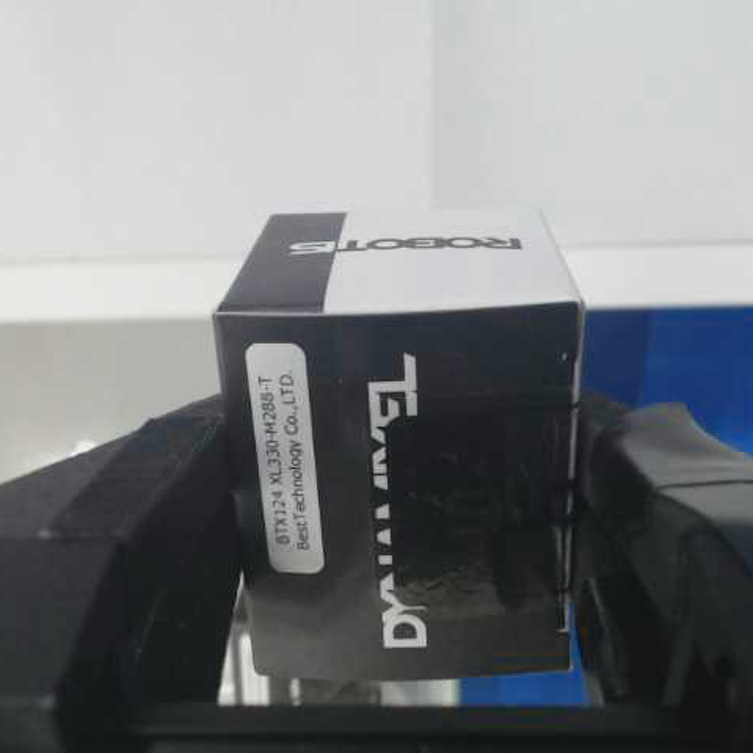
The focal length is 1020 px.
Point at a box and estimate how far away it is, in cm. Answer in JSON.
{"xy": [400, 352], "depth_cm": 12.4}
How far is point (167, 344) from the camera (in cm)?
34.5
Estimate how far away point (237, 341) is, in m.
0.125
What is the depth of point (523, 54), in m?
0.235
